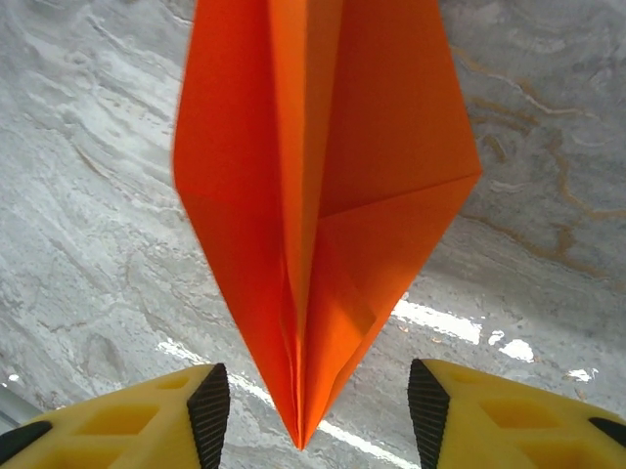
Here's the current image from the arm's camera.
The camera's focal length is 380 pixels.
> Along the viewing direction, how far away is the spot at pixel [133, 159]?
1) 6.4 inches
2) 12.8 inches
1
> What's nearer the camera in this picture, the spot at pixel [482, 121] or the spot at pixel [35, 107]?
1) the spot at pixel [35, 107]
2) the spot at pixel [482, 121]
2
> how far the spot at pixel [482, 121] from the spot at pixel [143, 58]
1) 3.1 inches
2) 5.0 inches
3) 2.0 inches
2
> what is distance of the spot at pixel [554, 158] to the camera
1) 15.0 inches
2) 7.7 inches
3) 3.9 inches
3
> From the spot at pixel [366, 79], how far is the spot at pixel [32, 27]?
1) 6.4 inches
2) 3.2 inches
3) 1.6 inches
4) 0.8 inches
1
